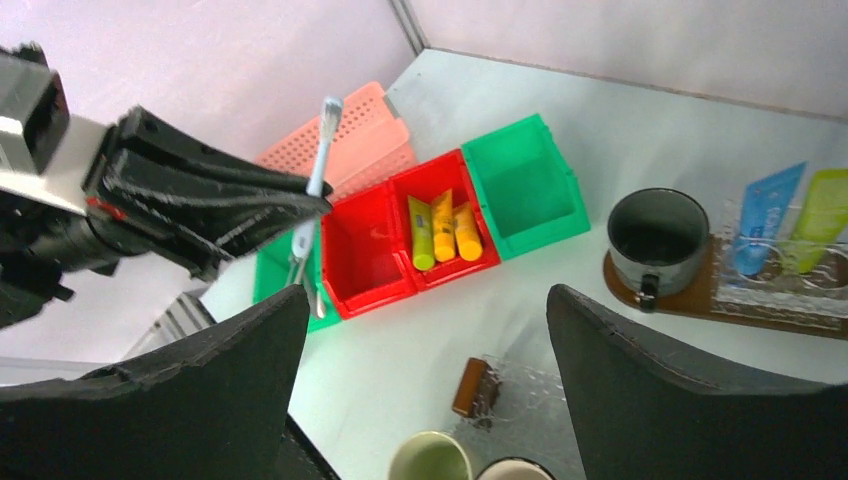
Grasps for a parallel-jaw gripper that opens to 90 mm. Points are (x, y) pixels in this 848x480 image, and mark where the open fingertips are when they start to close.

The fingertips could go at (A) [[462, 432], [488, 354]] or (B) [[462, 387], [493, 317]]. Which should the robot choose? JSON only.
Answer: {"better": "A", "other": "finger_hits_object"}

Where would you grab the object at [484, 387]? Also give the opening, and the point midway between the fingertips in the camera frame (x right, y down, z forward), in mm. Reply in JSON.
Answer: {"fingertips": [[470, 434], [482, 354]], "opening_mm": 86, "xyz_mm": [54, 166, 471]}

